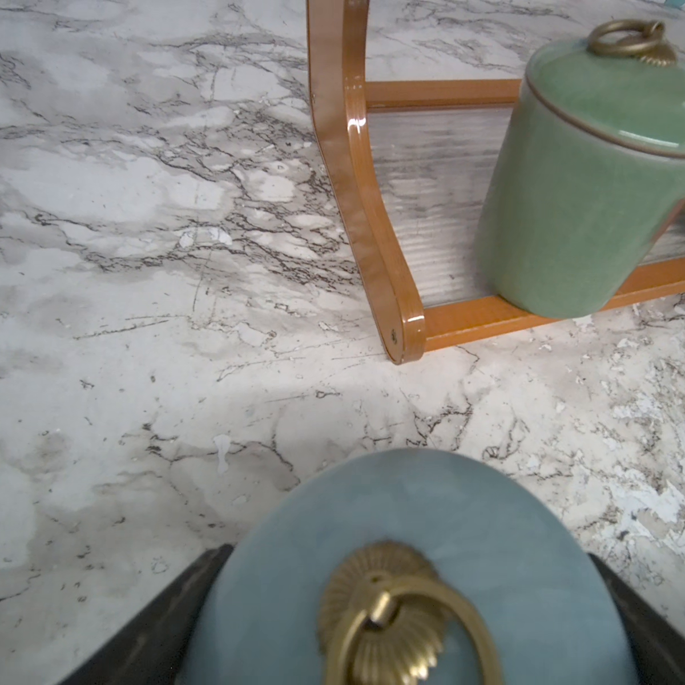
Quick sanity check: is the sage canister at (623, 129) closer than 7.7 cm to the end effector tips? (Y/N)
Answer: N
